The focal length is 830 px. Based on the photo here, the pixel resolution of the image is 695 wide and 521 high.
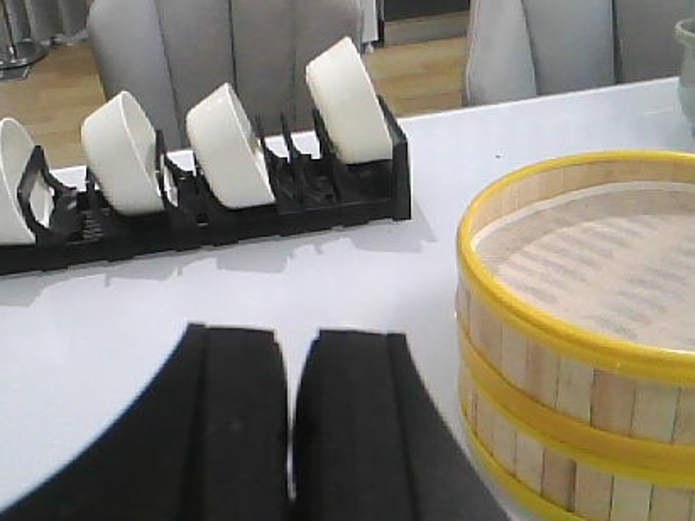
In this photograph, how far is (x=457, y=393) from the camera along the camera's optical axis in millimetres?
563

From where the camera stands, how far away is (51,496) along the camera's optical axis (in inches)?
2.98

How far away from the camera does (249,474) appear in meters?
0.086

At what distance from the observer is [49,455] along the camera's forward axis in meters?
0.536

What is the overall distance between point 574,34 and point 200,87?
2.435ft

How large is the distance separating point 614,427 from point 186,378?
354mm

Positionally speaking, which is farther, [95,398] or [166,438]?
[95,398]

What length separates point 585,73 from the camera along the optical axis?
1148 mm

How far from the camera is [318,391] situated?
100mm

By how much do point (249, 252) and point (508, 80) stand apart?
49.1 centimetres

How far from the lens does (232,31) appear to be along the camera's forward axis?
155.9 centimetres

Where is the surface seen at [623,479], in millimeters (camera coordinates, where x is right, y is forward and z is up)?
(135, 430, -107)

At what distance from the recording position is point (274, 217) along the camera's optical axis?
29.11 inches

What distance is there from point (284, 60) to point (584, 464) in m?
1.224

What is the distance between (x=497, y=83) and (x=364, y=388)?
993 millimetres

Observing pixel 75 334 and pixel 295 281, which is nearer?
pixel 75 334

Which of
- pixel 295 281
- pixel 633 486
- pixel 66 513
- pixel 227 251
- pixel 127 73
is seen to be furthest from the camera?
pixel 127 73

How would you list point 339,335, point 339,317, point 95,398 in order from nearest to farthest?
point 339,335, point 95,398, point 339,317

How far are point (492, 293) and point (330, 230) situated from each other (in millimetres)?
336

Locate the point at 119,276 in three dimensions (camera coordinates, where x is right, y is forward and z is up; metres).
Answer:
(-0.199, 0.716, -0.014)

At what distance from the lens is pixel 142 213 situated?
0.739 metres

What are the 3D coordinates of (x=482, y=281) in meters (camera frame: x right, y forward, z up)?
(0.071, 0.443, -0.011)

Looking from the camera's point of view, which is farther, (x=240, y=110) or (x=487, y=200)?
(x=240, y=110)
